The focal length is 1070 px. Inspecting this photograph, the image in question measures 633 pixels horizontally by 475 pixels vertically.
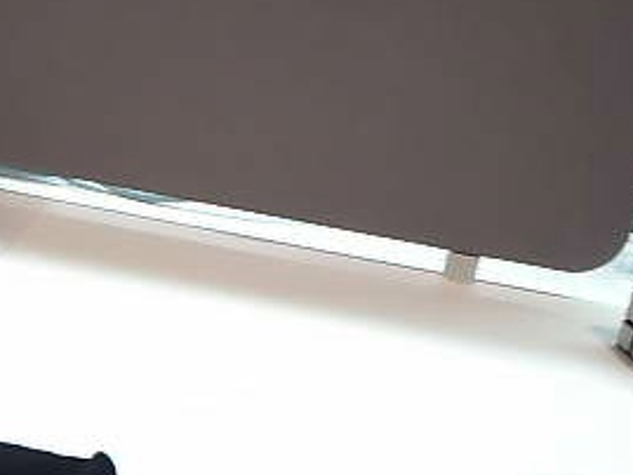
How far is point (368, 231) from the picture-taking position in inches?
30.03

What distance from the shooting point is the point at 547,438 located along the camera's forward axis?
570mm

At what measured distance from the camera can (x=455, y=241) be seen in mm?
763

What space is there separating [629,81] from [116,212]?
1.172 ft

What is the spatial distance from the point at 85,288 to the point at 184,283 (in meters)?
0.07

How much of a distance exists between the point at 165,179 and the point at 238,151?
57 millimetres

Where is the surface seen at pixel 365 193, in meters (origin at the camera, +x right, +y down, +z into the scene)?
(0.034, -0.030, 0.752)

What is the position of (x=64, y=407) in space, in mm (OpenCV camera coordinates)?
(-119, 81, 498)

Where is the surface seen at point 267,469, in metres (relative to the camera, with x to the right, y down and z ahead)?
(-0.022, 0.105, 0.483)

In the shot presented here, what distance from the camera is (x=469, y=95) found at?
2.373 ft

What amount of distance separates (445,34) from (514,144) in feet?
0.29

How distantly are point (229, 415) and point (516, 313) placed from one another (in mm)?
276

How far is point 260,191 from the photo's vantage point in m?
0.76

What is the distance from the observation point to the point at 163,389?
1.756 ft

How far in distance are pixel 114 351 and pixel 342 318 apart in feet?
0.53

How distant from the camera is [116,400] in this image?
513 millimetres

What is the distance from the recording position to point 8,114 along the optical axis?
29.31 inches

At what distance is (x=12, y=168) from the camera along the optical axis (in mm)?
762
